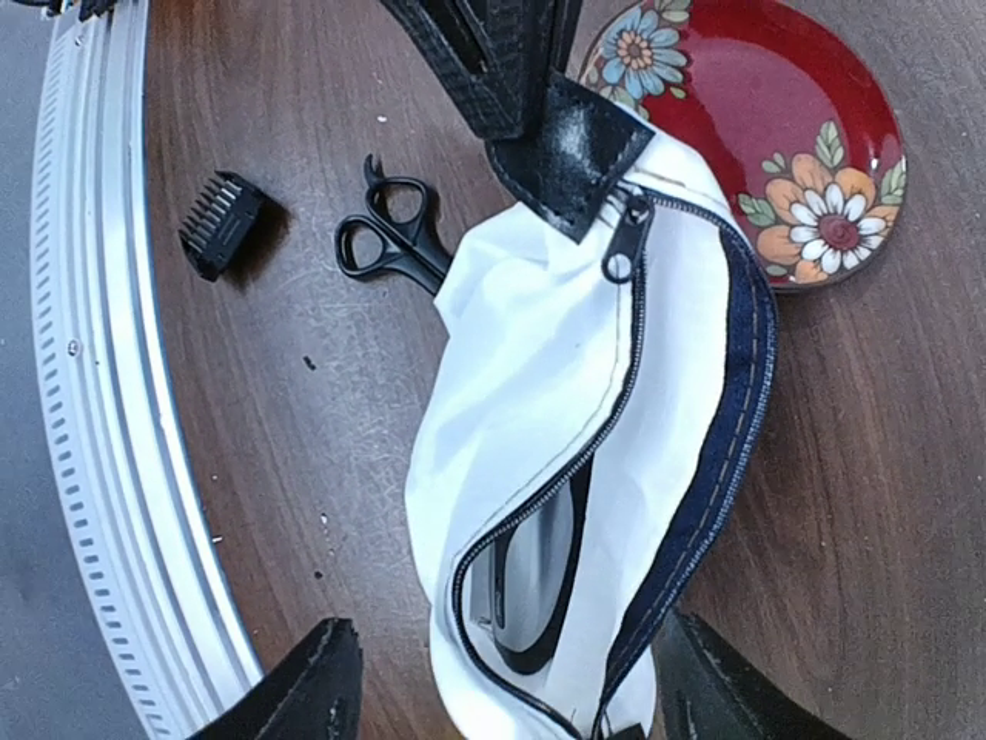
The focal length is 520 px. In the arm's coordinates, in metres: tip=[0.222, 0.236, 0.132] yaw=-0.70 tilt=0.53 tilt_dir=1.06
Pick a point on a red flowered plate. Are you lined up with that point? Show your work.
Red flowered plate: pixel (747, 80)
Spot straight below the gripper: (541, 525)
Error right in the picture ≈ 0.107 m
Error up in the picture ≈ 0.199 m
Picture right, in the arm's axes = (cos(yaw), sin(yaw)) = (cos(-0.70), sin(-0.70)) = (0.765, -0.644)
Picture up, in the arm's axes = (-sin(yaw), cos(yaw)) = (0.644, 0.765)
Move = error right × picture right + error up × picture up = 0.107 × (0.765, -0.644) + 0.199 × (0.644, 0.765) = (0.210, 0.083) m
New position = tip + move = (0.222, 0.236) + (0.210, 0.083) = (0.432, 0.319) m
Distance to move = √(0.210² + 0.083²) = 0.226 m
Lined up (within 0.02 m)? 0.226 ≥ 0.02, so no
